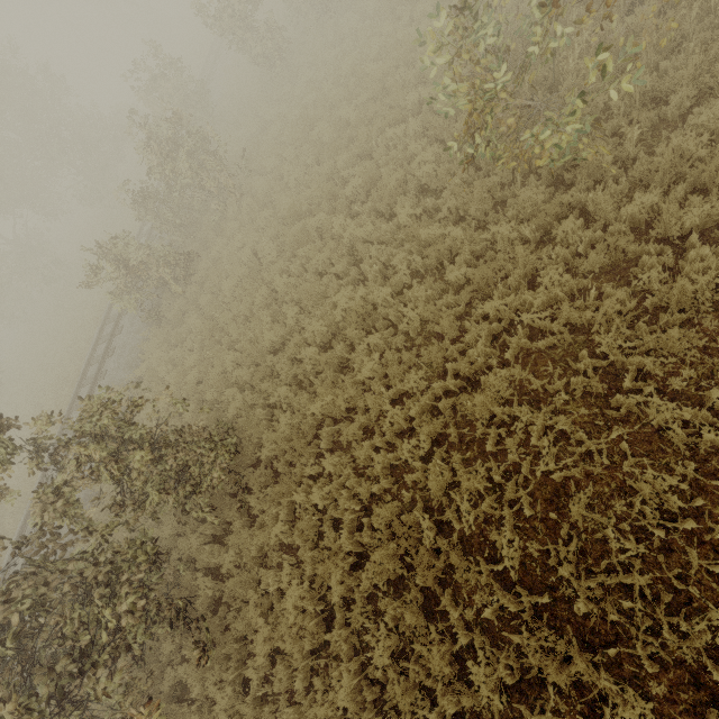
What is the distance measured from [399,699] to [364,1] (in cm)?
2096

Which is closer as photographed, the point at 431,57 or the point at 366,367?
the point at 366,367

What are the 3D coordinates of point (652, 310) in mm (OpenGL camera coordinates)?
(4207, 703, -5168)

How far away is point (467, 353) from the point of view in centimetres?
617

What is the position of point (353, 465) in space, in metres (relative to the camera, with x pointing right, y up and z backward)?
(-0.12, -2.06, -6.99)

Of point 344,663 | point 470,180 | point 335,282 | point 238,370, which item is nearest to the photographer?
point 344,663

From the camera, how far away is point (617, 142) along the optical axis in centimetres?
637

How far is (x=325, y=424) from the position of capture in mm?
7852

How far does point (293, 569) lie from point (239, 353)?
5.65 meters

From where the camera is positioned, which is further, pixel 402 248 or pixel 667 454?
pixel 402 248

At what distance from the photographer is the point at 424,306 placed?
7.29 meters

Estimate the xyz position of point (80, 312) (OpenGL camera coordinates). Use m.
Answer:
(-16.25, 2.71, -20.92)

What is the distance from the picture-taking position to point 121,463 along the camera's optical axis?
5711 mm

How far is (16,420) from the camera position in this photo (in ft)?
19.0

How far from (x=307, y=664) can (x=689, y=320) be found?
7812mm

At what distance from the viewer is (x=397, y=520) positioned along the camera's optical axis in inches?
218

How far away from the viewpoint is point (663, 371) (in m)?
4.80

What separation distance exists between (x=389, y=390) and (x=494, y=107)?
492 centimetres

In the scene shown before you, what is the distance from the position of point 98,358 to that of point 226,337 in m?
8.94

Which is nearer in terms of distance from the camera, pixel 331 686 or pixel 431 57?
pixel 331 686

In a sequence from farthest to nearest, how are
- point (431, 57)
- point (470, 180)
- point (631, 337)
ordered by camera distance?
point (431, 57)
point (470, 180)
point (631, 337)

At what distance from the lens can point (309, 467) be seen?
7344 mm
